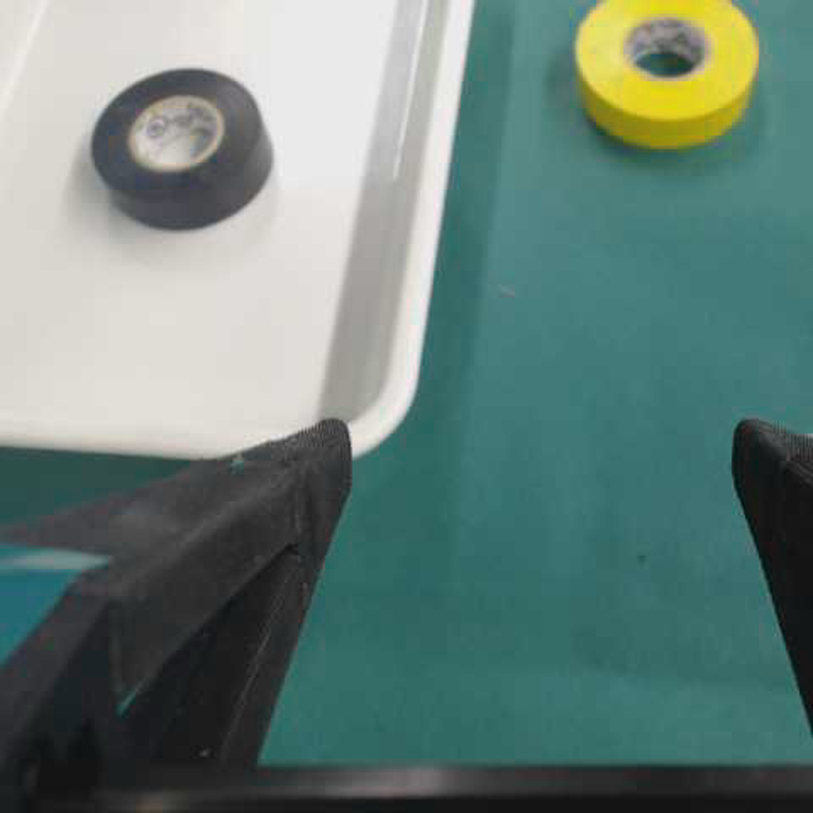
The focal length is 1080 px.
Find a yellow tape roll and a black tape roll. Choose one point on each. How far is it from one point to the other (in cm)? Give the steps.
Yellow tape roll: at (652, 110), depth ≈ 43.0 cm
Black tape roll: at (182, 144), depth ≈ 43.6 cm
Offset across the image ≈ 19.0 cm
Depth offset = 43.6 − 43.0 = 0.6 cm
Straight-line distance = √(offset across the image² + depth offset²) = √(19.0² + 0.6²) = 19.0 cm
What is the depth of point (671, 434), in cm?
38.8
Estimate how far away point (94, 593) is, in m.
0.093
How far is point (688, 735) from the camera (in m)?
0.342
